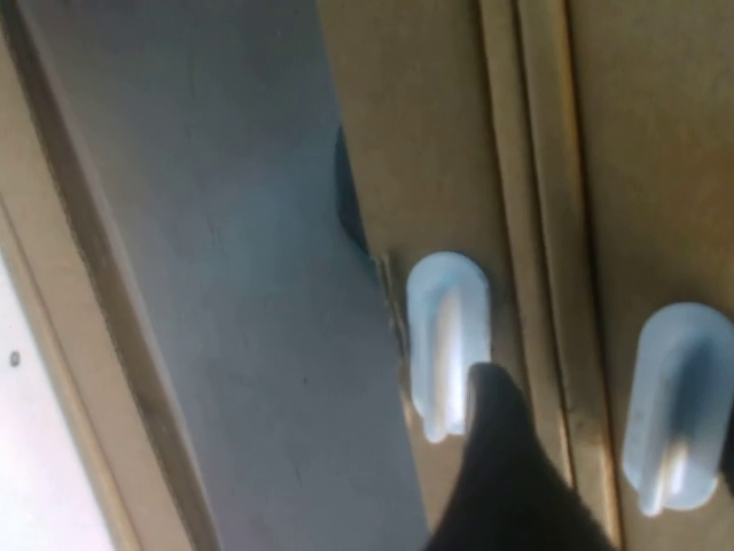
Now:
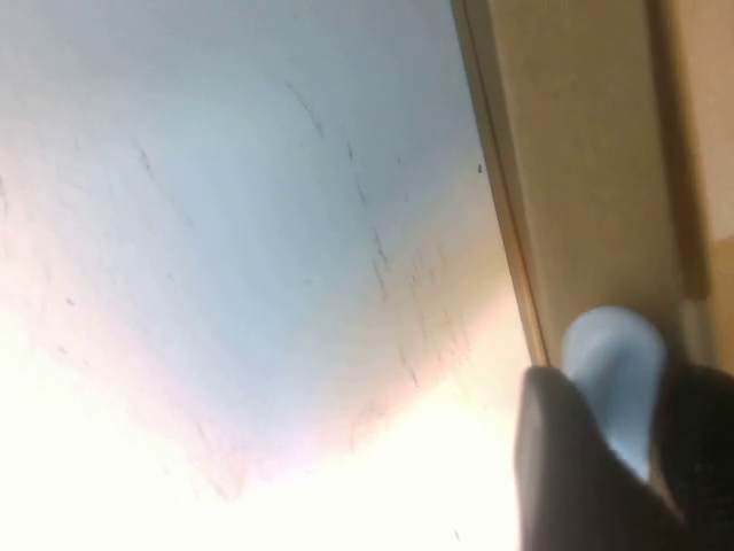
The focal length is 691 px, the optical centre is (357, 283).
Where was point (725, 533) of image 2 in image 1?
on the gripper
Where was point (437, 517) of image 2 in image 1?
out of view
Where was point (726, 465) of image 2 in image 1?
on the gripper
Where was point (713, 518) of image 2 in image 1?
on the gripper
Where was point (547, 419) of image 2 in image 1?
on the gripper
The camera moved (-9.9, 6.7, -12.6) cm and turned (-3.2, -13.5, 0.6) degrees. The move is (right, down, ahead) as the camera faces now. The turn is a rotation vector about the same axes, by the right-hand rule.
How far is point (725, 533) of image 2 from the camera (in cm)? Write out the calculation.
Match in image 1: it moves with the camera, so can't triangulate
Depth by eye ~ 10.8 cm
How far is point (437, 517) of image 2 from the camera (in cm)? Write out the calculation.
Match in image 1: out of view, so can't triangulate
Depth by eye ~ 30.5 cm
